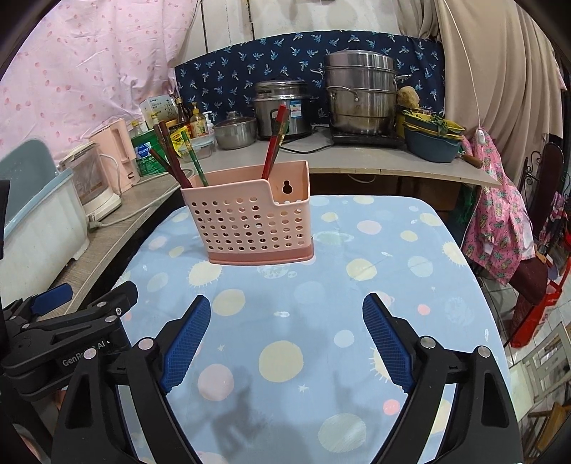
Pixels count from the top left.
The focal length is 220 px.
(1) Which of the spot at pixel column 271, row 338 and the spot at pixel column 316, row 213 is at the greater distance from the camera?
Solution: spot at pixel column 316, row 213
(2) Guess how far the spot at pixel column 388, row 215 is from the lens. Measure in cm.
Solution: 42.7
(3) Estimate how far from the lens the spot at pixel column 159, row 394 is. Measure in cm.
Solution: 4.7
(4) How far from the camera would you say the spot at pixel column 367, row 75 is? Measure in cm.
Solution: 54.5
(5) How far off is the spot at pixel column 301, row 152 from whoever took this picture? Measure in cm.
Solution: 68.8
(6) Quick one: depth of the spot at pixel column 291, row 182? Measure in cm.
Solution: 33.5
(7) Estimate the true distance between the spot at pixel column 367, row 75 and the spot at pixel column 271, row 338. Measure in cm.
Solution: 77.5
